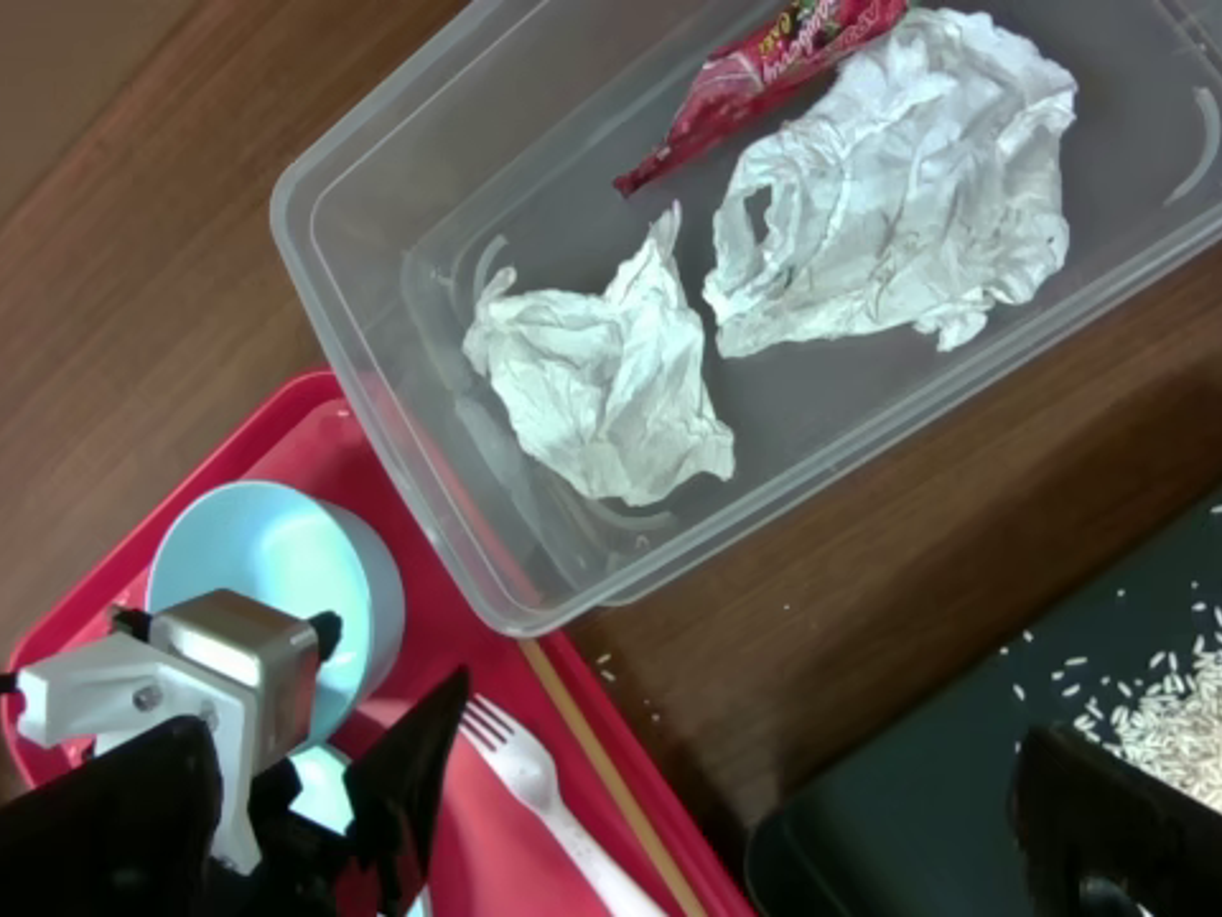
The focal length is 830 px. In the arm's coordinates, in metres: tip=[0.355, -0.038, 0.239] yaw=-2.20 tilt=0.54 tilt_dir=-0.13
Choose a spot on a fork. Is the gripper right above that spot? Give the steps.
Fork: at (510, 750)
Where the gripper would land: (787, 569)
Error right in the picture ≈ -0.117 m
Error up in the picture ≈ -0.082 m
Picture right, in the arm's axes = (cos(yaw), sin(yaw)) = (cos(-2.20), sin(-2.20)) = (-0.589, -0.808)
Picture up, in the arm's axes = (-sin(yaw), cos(yaw)) = (0.808, -0.589)
Move = error right × picture right + error up × picture up = -0.117 × (-0.589, -0.808) + (-0.082) × (0.808, -0.589) = (0.003, 0.143) m
Target = tip + move = (0.355, -0.038) + (0.003, 0.143) = (0.358, 0.105) m
Distance to move = √(0.003² + 0.143²) = 0.143 m
Lined up (within 0.02 m)? 0.143 ≥ 0.02, so no
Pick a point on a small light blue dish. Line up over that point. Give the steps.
Small light blue dish: at (260, 543)
Where the gripper would land: (787, 569)
Error right in the picture ≈ -0.245 m
Error up in the picture ≈ 0.005 m
Picture right, in the arm's axes = (cos(yaw), sin(yaw)) = (cos(-2.20), sin(-2.20)) = (-0.589, -0.808)
Picture up, in the arm's axes = (-sin(yaw), cos(yaw)) = (0.808, -0.589)
Move = error right × picture right + error up × picture up = -0.245 × (-0.589, -0.808) + 0.005 × (0.808, -0.589) = (0.148, 0.195) m
Target = tip + move = (0.355, -0.038) + (0.148, 0.195) = (0.503, 0.157) m
Distance to move = √(0.148² + 0.195²) = 0.245 m
Lined up already (within 0.02 m)? 0.245 ≥ 0.02, so no
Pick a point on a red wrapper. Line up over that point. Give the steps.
Red wrapper: at (754, 64)
Where the gripper would land: (787, 569)
Error right in the picture ≈ -0.009 m
Error up in the picture ≈ 0.196 m
Picture right, in the arm's axes = (cos(yaw), sin(yaw)) = (cos(-2.20), sin(-2.20)) = (-0.589, -0.808)
Picture up, in the arm's axes = (-sin(yaw), cos(yaw)) = (0.808, -0.589)
Move = error right × picture right + error up × picture up = -0.009 × (-0.589, -0.808) + 0.196 × (0.808, -0.589) = (0.164, -0.108) m
Target = tip + move = (0.355, -0.038) + (0.164, -0.108) = (0.519, -0.146) m
Distance to move = √(0.164² + (-0.108)²) = 0.196 m
Lined up already (within 0.02 m)? 0.196 ≥ 0.02, so no
